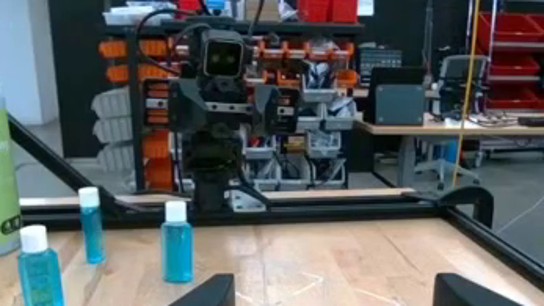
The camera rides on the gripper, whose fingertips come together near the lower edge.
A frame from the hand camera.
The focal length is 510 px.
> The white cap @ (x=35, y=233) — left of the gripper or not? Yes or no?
Yes.
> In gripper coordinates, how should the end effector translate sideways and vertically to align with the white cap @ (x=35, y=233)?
Left by 24.8 cm; down by 13.4 cm.
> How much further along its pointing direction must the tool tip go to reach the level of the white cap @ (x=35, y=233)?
34.0 cm.
